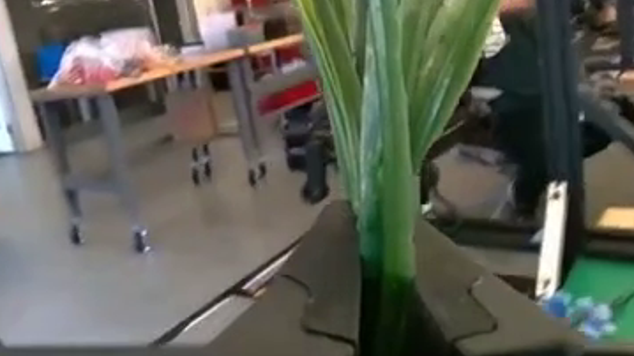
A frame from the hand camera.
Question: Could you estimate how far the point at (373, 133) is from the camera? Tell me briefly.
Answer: Looks like 0.091m.

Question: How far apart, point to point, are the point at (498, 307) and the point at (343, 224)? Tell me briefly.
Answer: Somewhere around 0.033m.

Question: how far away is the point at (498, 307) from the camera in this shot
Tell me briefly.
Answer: 0.068m from the camera.

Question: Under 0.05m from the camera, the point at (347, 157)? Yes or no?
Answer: no

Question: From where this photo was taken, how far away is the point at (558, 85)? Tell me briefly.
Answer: The point at (558, 85) sits about 0.746m away.

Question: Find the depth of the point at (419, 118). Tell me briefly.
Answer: I'd estimate 0.094m.

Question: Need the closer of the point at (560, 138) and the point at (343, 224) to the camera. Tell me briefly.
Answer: The closer one is the point at (343, 224).

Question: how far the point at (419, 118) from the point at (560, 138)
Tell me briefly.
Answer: Just about 0.743m.

